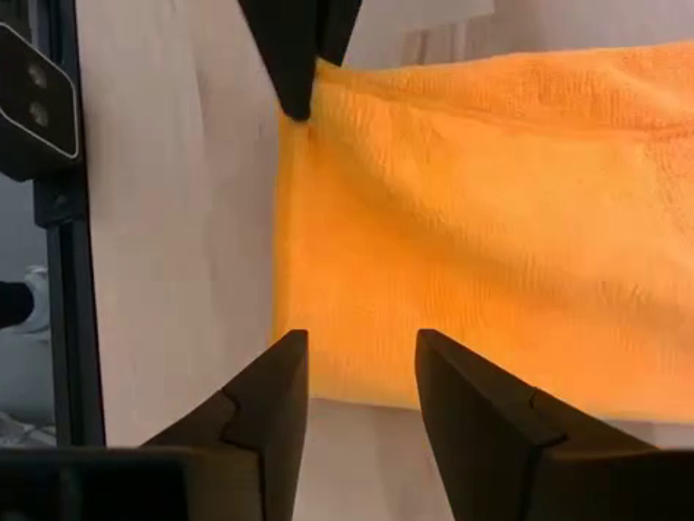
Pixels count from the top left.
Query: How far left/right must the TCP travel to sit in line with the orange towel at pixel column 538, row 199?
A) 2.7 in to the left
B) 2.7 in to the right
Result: B) 2.7 in to the right
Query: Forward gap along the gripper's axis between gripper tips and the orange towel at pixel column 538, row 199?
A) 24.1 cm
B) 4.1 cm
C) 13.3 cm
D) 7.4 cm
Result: D) 7.4 cm
